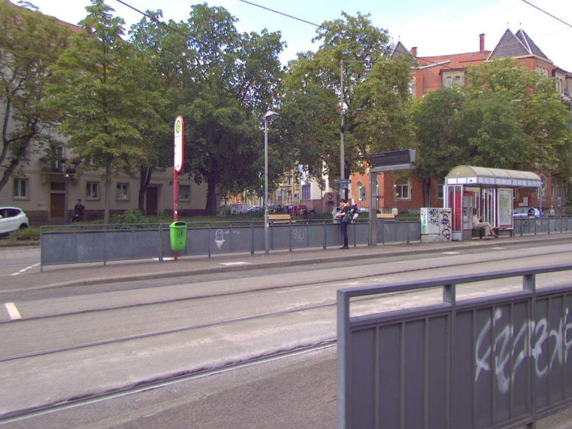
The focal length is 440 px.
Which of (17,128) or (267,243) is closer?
(267,243)

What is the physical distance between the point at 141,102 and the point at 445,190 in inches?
568

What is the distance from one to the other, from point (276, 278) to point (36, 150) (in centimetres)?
3235

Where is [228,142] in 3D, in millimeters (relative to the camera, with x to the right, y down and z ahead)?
(-3834, -4633, 28823)

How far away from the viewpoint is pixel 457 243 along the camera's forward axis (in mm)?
15732

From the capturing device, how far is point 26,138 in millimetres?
32841

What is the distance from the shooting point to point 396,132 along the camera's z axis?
1312 inches

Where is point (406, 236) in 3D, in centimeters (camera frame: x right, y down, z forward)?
(461, 82, 1737)

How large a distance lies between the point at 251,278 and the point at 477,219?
45.8 ft

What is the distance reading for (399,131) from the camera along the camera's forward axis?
31.5 m

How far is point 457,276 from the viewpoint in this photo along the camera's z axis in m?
9.43

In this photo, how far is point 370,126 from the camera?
97.9ft

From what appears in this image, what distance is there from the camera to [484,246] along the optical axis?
15.5 meters

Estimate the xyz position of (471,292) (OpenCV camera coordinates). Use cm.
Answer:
(311, 126, 769)

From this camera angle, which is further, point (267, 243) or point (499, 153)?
point (499, 153)

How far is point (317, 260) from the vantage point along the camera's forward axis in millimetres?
11506

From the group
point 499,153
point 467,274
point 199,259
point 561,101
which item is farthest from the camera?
point 561,101

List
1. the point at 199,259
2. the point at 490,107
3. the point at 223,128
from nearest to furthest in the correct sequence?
the point at 199,259
the point at 223,128
the point at 490,107

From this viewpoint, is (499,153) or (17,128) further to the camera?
(499,153)

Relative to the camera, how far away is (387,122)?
99.5 feet

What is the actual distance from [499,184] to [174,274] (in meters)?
17.6

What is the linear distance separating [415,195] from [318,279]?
45.6m

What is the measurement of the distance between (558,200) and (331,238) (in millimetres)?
49128
